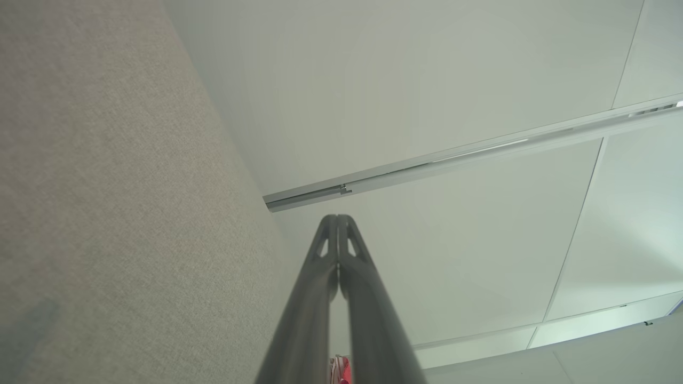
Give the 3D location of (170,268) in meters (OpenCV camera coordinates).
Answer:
(-0.129, 0.063, 0.199)

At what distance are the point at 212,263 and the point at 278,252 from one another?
185 mm

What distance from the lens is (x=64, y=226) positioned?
0.14m

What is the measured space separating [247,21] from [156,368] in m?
0.51

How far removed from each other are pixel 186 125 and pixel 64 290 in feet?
0.61

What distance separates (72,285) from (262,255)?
23.4cm

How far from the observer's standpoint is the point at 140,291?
0.557 ft

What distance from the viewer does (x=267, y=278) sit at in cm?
35.3

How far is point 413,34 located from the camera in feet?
1.58

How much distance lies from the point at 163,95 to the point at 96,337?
204mm

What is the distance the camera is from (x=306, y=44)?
48.6 cm

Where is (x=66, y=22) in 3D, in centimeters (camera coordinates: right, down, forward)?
(-18.2, -10.9, 16.3)

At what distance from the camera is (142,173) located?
19.7 cm

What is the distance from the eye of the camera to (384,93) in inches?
21.31

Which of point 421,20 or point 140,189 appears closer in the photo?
point 140,189

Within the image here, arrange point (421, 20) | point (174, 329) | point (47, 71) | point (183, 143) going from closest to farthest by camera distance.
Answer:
1. point (47, 71)
2. point (174, 329)
3. point (183, 143)
4. point (421, 20)

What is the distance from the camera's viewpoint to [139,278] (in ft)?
0.56

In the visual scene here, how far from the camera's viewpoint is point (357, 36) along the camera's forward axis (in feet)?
1.59

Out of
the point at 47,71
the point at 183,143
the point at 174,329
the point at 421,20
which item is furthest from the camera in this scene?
the point at 421,20

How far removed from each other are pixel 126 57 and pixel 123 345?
0.705 feet

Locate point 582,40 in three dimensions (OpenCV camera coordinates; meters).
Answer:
(0.465, -0.279, 0.481)

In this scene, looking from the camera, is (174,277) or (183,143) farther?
(183,143)
